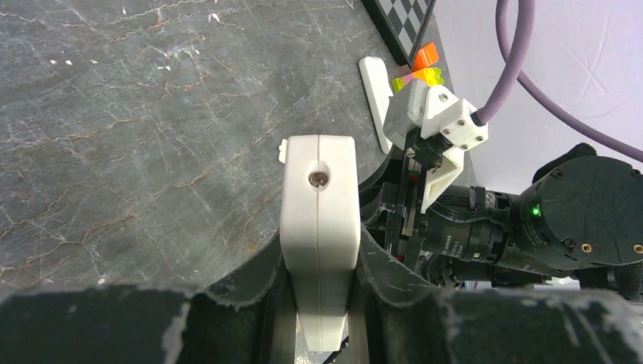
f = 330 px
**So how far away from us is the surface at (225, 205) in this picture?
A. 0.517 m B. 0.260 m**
B.

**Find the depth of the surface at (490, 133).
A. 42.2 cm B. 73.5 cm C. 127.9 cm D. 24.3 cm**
B.

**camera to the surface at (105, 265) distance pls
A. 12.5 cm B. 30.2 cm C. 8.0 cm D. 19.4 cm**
D.

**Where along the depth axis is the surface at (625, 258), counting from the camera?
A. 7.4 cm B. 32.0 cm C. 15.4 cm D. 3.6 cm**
C.

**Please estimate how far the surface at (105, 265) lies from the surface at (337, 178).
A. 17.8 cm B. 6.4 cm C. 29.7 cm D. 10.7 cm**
A.

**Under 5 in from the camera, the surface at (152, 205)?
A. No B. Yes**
A.

